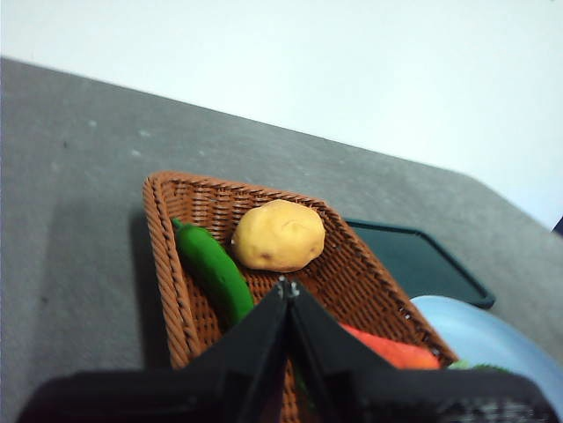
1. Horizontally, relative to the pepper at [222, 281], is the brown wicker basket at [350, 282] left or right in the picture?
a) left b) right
b)
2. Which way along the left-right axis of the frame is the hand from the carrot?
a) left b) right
a)
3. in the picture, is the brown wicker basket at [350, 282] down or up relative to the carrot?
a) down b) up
b)
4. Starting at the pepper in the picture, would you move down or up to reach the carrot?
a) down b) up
a)
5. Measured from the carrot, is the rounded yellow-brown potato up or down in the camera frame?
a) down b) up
b)
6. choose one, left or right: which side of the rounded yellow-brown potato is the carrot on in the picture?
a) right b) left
a)
